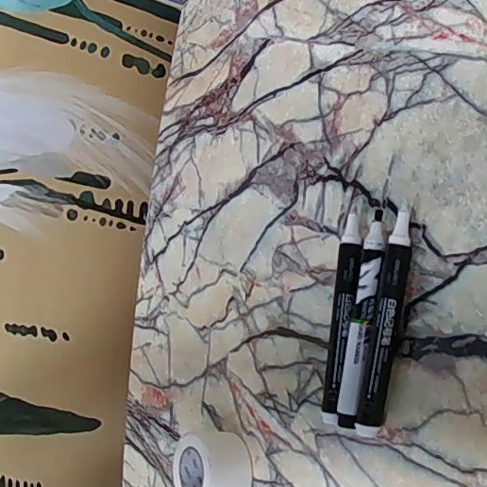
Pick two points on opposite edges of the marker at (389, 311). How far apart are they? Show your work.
True size: about 13.2 cm
Edges: (369, 436), (406, 208)
Size in pixels = sqrt((406 - 369)^2 + (436 - 208)^2) = 231 px
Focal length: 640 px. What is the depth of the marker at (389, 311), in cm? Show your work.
Distance from the camera = focal length * true size / size in pixels = 640 * 13.2 / 231 = 36.6 cm
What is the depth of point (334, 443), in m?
0.388
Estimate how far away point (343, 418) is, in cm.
36.5
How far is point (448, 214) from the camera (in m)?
0.349
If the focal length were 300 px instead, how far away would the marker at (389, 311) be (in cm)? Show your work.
Distance from the camera = focal length * true size / size in pixels = 300 * 13.2 / 231 = 17.1 cm
